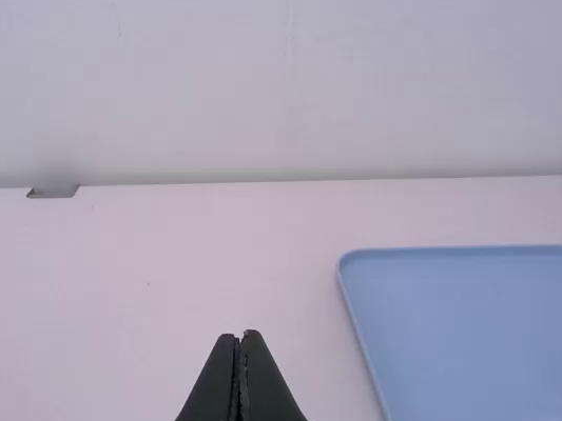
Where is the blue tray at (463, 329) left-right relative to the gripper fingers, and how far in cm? Right 18.9 centimetres.
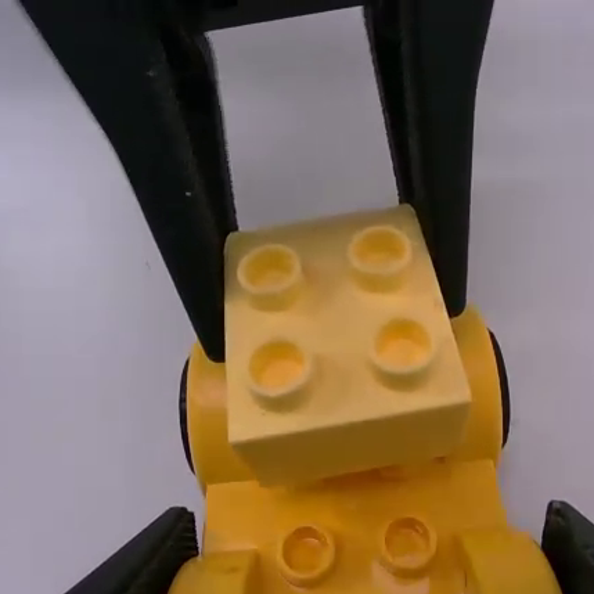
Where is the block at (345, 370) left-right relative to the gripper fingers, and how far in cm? Left 0.3 centimetres.
